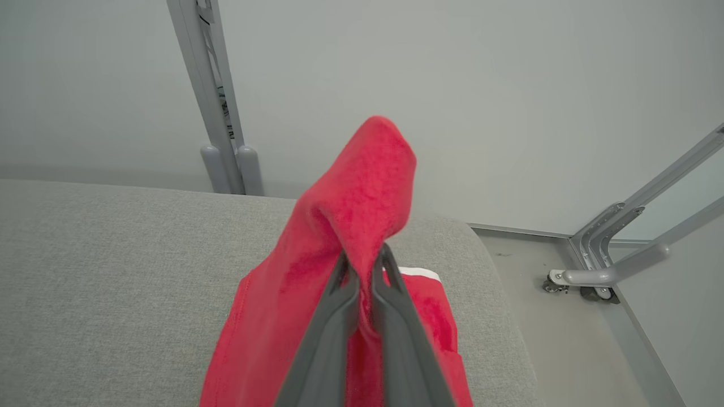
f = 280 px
> The surface at (x=391, y=93) is how far from the camera?
a: 247 mm
b: 504 mm
b: 504 mm
> Report the depth value at the surface at (x=160, y=269).
a: 420 mm
b: 273 mm
b: 273 mm
> What's the as-the-crow-flies distance from the surface at (x=262, y=133) to the surface at (x=547, y=184)?
a: 369 mm
b: 670 mm
c: 204 mm
b: 670 mm
> Estimate the camera's range to the surface at (x=435, y=252).
a: 245 mm
b: 355 mm
b: 355 mm
> Give the depth of the surface at (x=547, y=184) relative to the camera.
a: 1125 mm
b: 671 mm
b: 671 mm
> Seen from the camera, which is farther off, the surface at (x=468, y=180) or the surface at (x=262, y=133)?
a: the surface at (x=262, y=133)
b: the surface at (x=468, y=180)
b: the surface at (x=468, y=180)
> how far is it the surface at (x=468, y=180) to the surface at (x=160, y=269)
a: 311 mm
b: 157 mm
c: 615 mm
d: 79 mm
c: 615 mm
